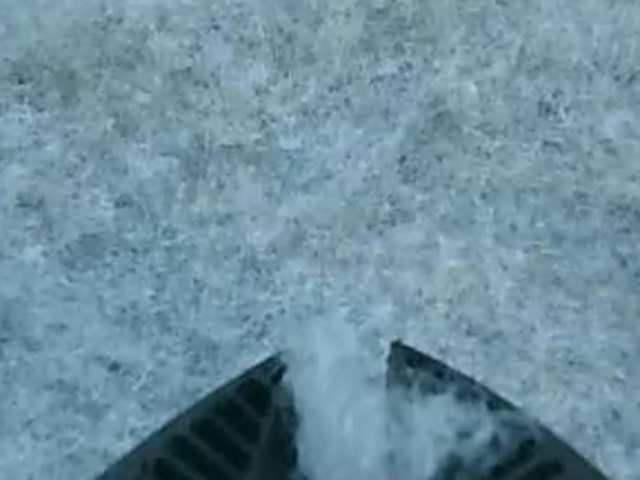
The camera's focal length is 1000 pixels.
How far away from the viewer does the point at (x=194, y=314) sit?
roughly 13.8 centimetres

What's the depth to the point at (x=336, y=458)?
roughly 13.1 centimetres

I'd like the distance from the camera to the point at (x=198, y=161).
roughly 14.0 centimetres

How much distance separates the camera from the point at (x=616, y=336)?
roughly 13.2 centimetres

